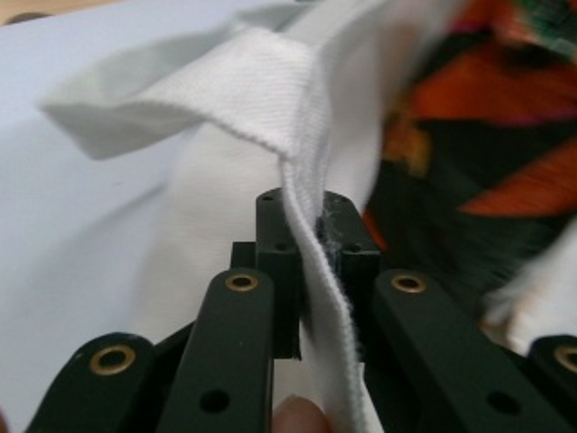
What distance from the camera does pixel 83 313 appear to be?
7.16 inches

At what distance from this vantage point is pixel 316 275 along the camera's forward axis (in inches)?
3.22

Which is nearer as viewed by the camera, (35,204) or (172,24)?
(35,204)

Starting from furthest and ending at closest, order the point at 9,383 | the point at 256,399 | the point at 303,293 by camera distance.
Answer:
the point at 9,383 > the point at 303,293 > the point at 256,399

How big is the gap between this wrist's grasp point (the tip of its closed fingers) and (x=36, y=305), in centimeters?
14.2

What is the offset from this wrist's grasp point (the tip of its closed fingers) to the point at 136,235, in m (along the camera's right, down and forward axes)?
(-0.087, 0.009, 0.100)

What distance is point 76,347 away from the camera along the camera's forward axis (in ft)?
0.57

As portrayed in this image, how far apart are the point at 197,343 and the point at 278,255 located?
0.096 feet

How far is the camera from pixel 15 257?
0.602 ft

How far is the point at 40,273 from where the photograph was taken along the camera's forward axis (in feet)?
0.60

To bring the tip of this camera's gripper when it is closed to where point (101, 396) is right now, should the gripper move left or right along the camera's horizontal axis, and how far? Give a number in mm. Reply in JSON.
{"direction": "left", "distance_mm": 27}

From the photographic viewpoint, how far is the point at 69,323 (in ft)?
0.58

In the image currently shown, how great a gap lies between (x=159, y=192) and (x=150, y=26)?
0.17 m

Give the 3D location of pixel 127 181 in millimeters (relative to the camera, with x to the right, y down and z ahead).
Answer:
(-97, -21, 228)

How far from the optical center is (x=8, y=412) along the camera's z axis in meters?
0.15

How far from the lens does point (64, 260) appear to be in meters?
0.19

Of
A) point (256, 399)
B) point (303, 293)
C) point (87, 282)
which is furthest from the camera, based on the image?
point (87, 282)

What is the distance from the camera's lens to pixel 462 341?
0.198 feet

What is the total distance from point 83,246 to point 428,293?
0.601 ft

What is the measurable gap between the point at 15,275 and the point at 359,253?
0.18 metres

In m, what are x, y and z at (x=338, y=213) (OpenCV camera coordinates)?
(0.012, -0.001, 0.098)

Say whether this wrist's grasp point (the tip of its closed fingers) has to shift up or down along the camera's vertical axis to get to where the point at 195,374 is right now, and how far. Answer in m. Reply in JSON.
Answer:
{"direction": "down", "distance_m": 0.020}

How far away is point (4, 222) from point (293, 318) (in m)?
0.18

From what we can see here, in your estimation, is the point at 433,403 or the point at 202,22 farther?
the point at 202,22

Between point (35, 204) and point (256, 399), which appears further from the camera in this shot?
point (35, 204)

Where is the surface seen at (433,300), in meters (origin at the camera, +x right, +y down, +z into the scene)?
(0.025, 0.015, 0.070)

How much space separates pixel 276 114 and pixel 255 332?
2.20 inches
